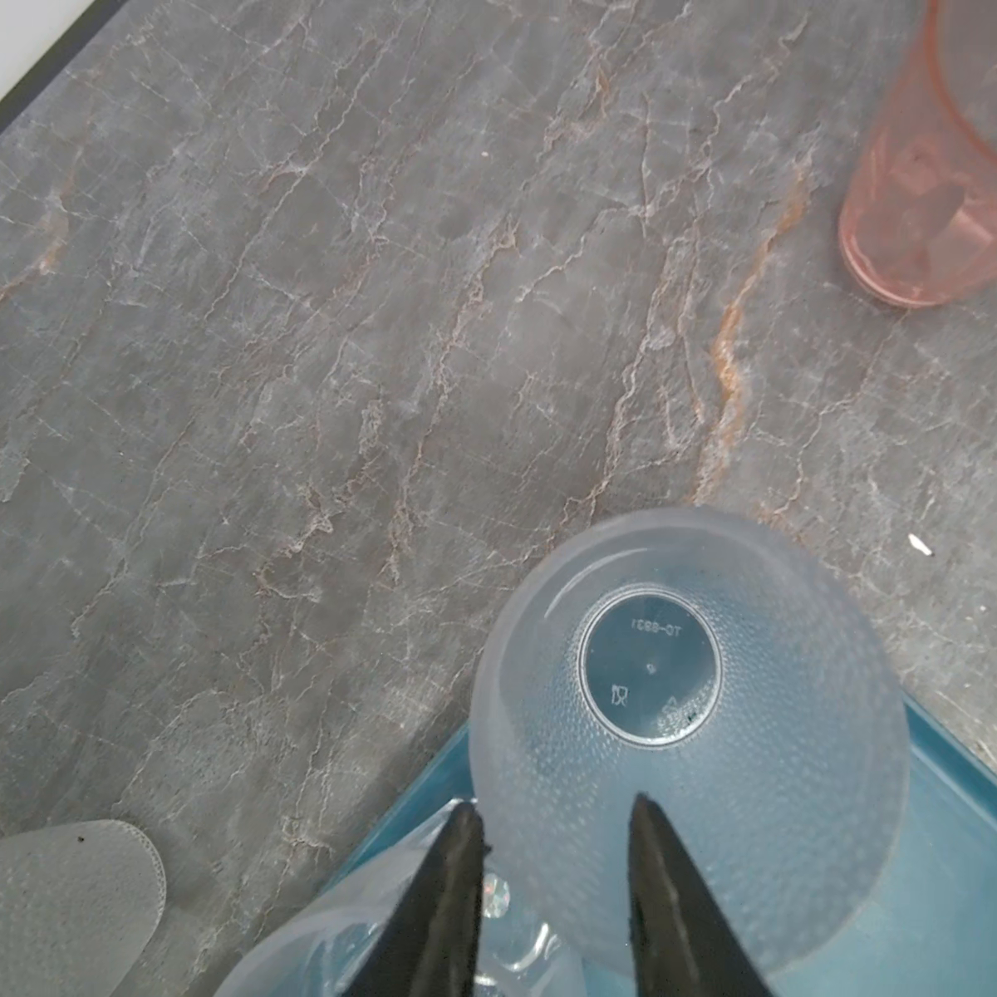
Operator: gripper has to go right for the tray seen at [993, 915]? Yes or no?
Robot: Yes.
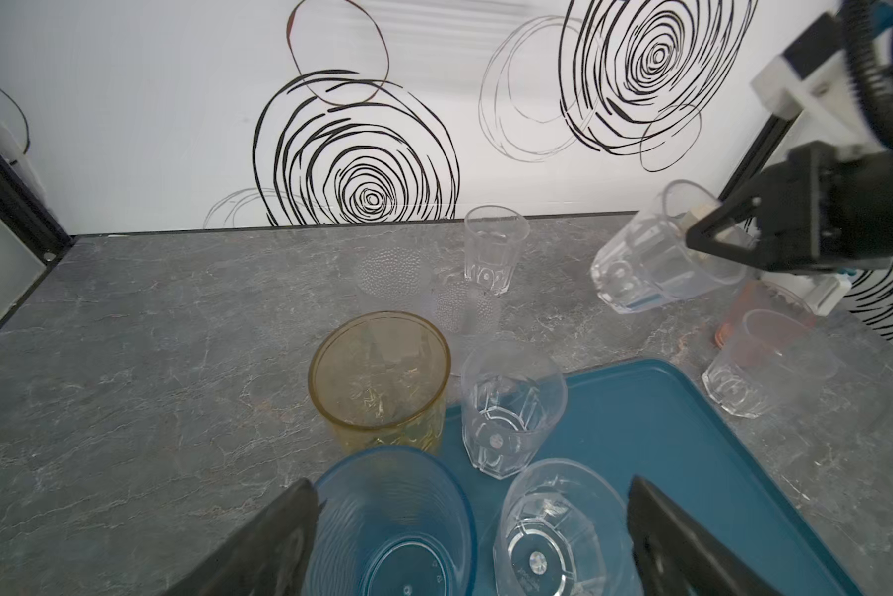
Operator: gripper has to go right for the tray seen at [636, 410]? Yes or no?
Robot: Yes.
